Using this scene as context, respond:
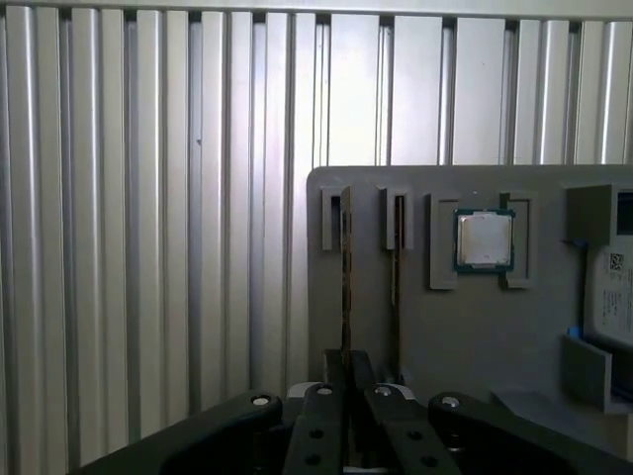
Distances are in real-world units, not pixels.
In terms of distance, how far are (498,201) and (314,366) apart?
6.03 inches

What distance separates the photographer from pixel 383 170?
0.779ft

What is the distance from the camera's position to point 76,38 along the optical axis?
9.34 inches

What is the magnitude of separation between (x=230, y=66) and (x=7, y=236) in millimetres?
177

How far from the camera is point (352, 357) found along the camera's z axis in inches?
5.75

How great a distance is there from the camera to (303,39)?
0.781ft

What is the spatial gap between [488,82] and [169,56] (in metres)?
0.20

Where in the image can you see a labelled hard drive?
[612, 287]

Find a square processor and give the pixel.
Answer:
(486, 240)

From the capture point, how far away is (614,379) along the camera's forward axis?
216mm

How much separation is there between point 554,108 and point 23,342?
36.8 cm

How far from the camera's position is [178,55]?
0.24 metres

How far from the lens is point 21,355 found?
0.25m

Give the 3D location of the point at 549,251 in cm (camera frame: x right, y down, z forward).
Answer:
(14.4, 0.6, 24.1)

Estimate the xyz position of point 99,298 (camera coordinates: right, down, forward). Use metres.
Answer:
(-0.139, 0.036, 0.247)

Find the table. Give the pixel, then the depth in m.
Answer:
[148, 198], 0.243 m

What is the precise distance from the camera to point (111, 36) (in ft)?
0.78

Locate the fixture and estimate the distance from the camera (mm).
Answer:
(475, 335), 245 mm
